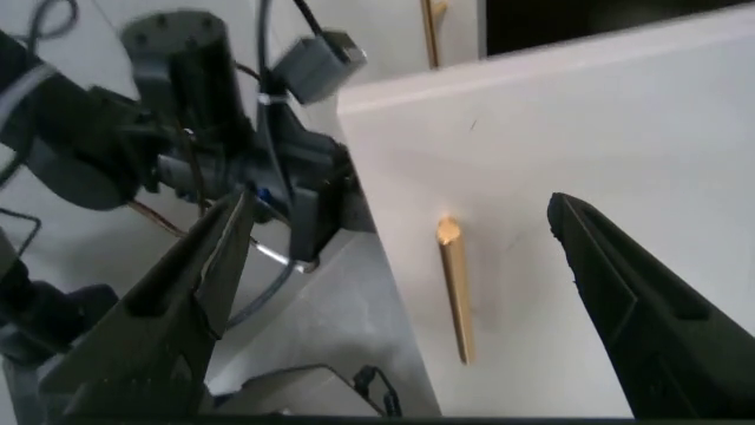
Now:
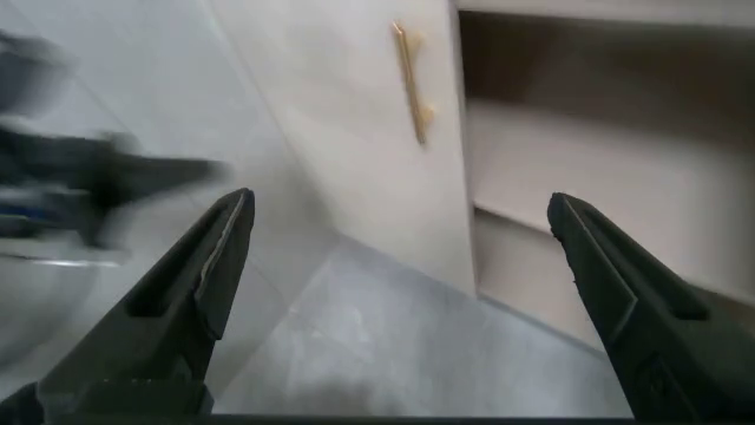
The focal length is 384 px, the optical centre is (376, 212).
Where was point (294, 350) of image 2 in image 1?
[299, 335]
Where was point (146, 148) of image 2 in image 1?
hidden
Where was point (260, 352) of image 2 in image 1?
[265, 334]
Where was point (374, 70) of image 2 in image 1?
[398, 40]
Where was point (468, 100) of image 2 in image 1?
hidden
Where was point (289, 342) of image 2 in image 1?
[295, 328]
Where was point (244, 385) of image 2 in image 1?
[246, 365]
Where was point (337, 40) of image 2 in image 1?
[364, 9]
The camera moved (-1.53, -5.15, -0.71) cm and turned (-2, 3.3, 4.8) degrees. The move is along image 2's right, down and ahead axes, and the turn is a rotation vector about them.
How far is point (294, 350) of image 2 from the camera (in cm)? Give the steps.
Match in image 1: (299, 335)
Lens distortion: small
Without the rotation = (299, 335) rotated by (2, -3.3, -4.8) degrees = (287, 329)
Shift in y = 329 − 350 = -21 px
Pixels from centre = 329 − 212 = 117 px
Depth = (focal length × move down − pixels from centre × move ahead) / shift = (384 × (-5.15) − 117 × (-0.71)) / (-21) = (-1977.6 − (-83.07)) / (-21) = -1894.53 / (-21) = 90.2 cm
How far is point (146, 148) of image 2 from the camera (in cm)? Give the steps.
Match in image 1: hidden, so can't triangulate
Depth ≈ 59.6 cm
